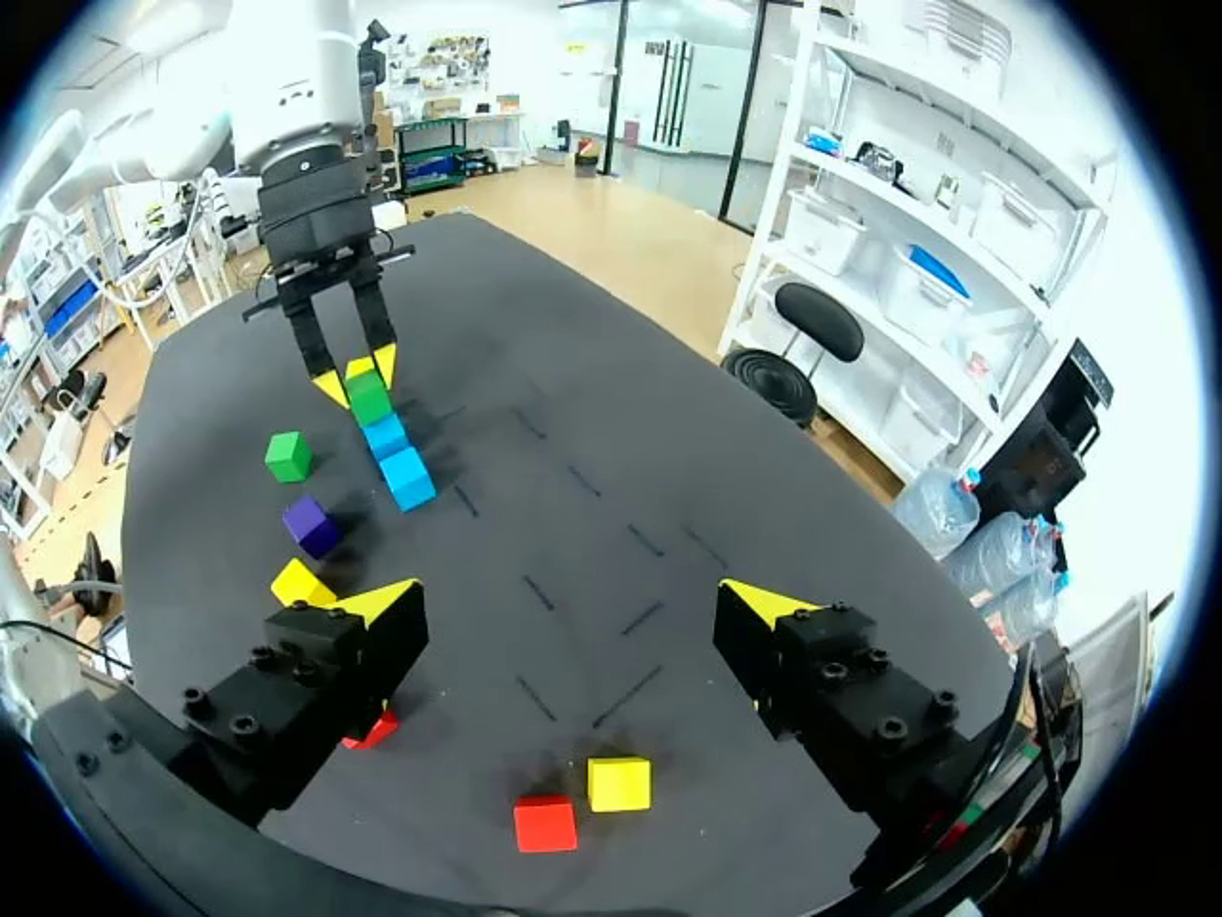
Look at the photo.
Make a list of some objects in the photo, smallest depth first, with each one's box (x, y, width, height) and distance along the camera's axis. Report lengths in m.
1. yellow cube: [271, 558, 67, 50]; 0.202 m
2. purple cube: [283, 495, 59, 65]; 0.232 m
3. green cube: [265, 432, 48, 51]; 0.262 m
4. blue cube: [380, 447, 55, 65]; 0.268 m
5. green cube: [348, 371, 45, 57]; 0.273 m
6. blue cube: [363, 413, 48, 49]; 0.288 m
7. black stool: [722, 283, 141, 145]; 0.964 m
8. white plastic bin: [880, 365, 82, 107]; 1.033 m
9. white plastic bin: [785, 189, 82, 86]; 1.038 m

